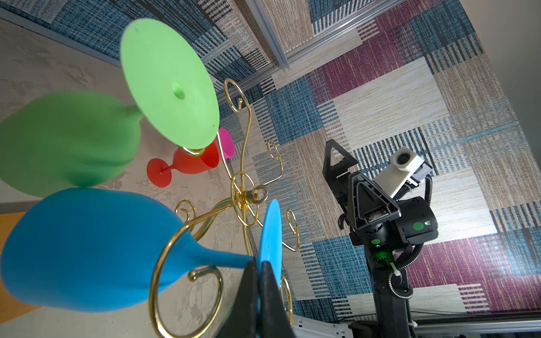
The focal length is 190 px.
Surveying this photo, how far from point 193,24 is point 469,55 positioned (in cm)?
83.2

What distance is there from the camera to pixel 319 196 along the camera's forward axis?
78.7 centimetres

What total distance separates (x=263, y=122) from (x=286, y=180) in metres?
0.262

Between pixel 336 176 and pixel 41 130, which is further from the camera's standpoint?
pixel 336 176

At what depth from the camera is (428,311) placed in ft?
2.298

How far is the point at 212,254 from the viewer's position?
11.2 centimetres

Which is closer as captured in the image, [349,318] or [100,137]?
[100,137]

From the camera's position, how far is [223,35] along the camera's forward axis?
0.565 m

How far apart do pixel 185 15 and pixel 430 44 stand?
2.508 ft

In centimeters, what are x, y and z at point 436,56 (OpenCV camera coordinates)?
(54.3, -34.5, 64.3)

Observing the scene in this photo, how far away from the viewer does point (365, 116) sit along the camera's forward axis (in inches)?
28.34

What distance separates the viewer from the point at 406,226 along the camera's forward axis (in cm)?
35.6

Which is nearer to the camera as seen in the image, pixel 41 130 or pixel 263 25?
pixel 41 130

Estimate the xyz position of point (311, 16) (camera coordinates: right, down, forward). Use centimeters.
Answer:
(13.3, -46.6, 61.9)

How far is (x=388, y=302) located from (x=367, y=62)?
70.4 cm

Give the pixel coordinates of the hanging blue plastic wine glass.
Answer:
(86, 249)

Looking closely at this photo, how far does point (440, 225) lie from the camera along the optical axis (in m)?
0.666

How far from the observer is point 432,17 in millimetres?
645
